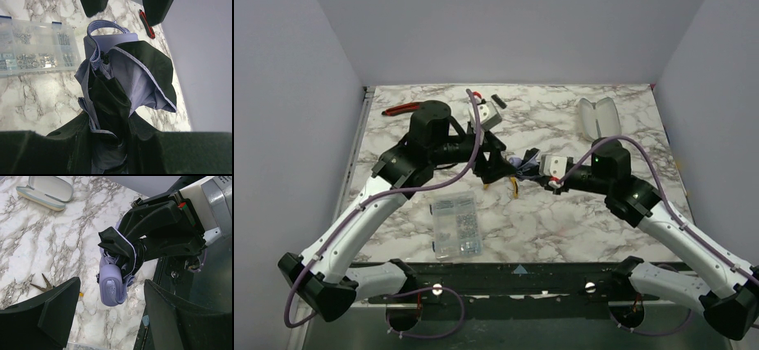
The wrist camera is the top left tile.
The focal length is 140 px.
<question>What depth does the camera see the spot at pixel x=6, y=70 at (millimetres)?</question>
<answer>330 millimetres.</answer>
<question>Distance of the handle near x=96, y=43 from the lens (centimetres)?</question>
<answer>11.1 centimetres.</answer>
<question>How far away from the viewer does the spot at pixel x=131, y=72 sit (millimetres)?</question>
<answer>87 millimetres.</answer>
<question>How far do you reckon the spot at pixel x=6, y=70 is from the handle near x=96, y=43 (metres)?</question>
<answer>0.327 metres.</answer>
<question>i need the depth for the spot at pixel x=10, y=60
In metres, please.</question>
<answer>0.339 metres.</answer>
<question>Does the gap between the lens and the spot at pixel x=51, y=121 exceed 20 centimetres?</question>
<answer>Yep.</answer>
